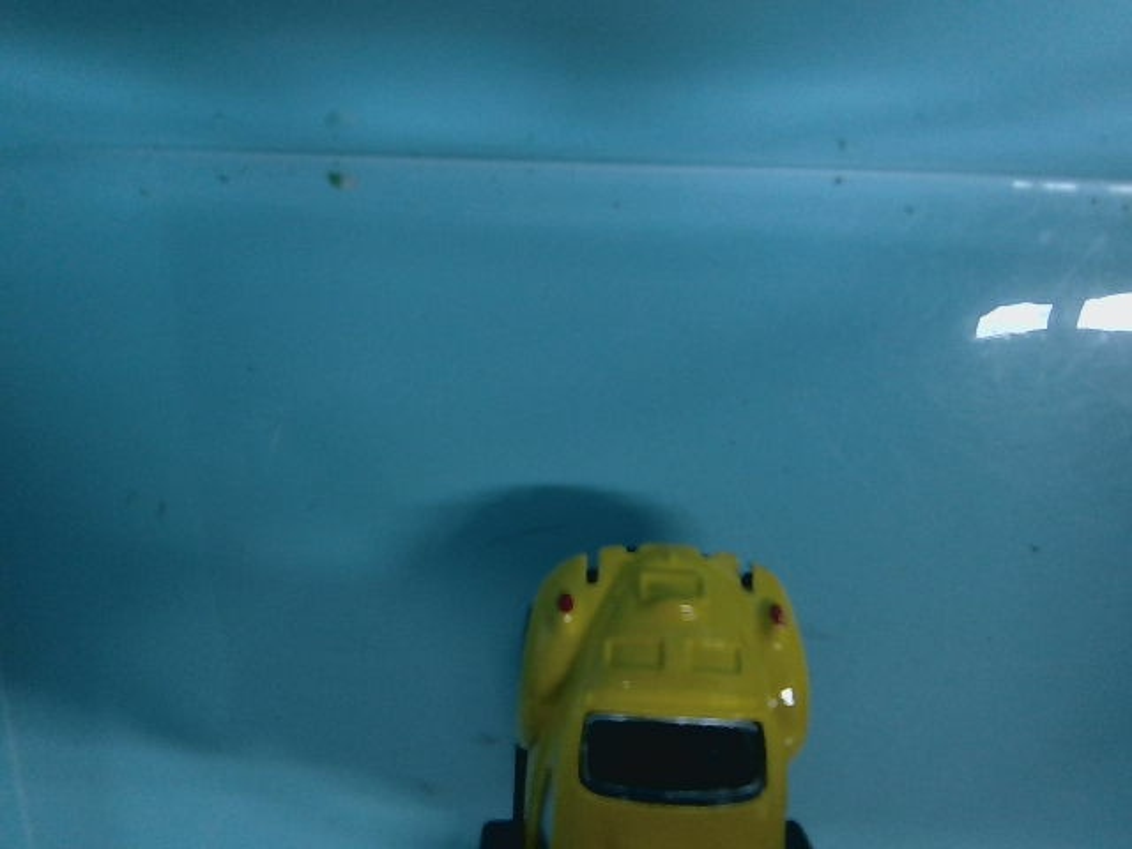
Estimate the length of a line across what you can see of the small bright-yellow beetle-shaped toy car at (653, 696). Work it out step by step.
Actual size ≈ 4.3 cm
Edge pixels: (520, 696), (809, 696)
Size in the image = 809 - 520 = 289 px
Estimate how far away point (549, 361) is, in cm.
15.0
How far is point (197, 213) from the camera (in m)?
0.146
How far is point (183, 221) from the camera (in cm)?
14.6
